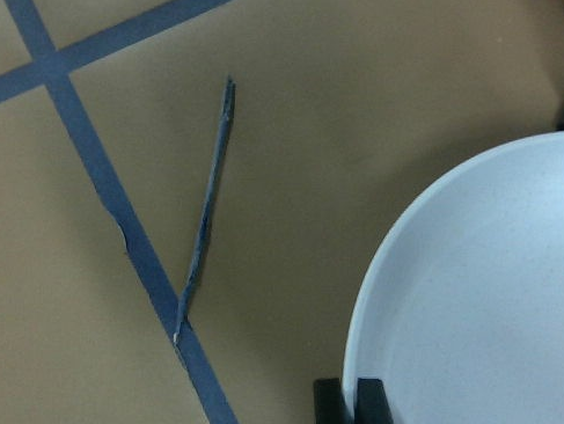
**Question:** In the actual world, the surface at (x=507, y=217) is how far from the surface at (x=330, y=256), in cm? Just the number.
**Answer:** 7.1

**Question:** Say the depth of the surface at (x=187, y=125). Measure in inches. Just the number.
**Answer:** 8.7

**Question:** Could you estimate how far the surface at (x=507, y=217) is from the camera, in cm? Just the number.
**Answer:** 19.3

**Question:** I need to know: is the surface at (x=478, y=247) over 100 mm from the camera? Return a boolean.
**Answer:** true

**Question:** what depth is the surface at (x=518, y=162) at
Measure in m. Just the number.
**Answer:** 0.182

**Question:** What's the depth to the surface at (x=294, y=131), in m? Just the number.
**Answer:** 0.221

